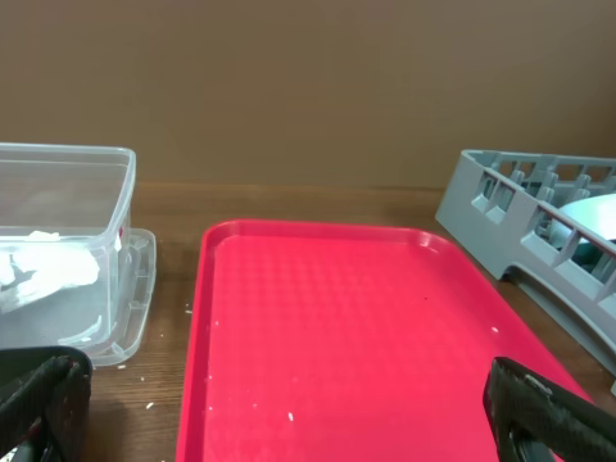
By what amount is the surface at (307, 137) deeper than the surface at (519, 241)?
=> Something like 0.150 m.
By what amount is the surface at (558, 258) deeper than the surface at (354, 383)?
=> Something like 0.091 m.
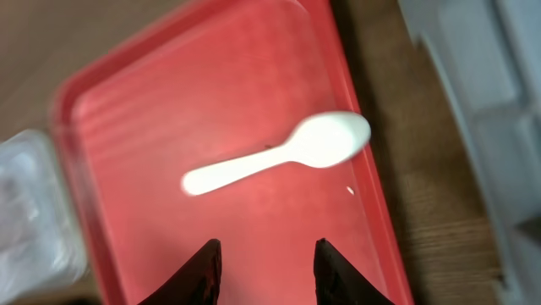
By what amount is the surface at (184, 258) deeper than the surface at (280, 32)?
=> Something like 0.060 m.
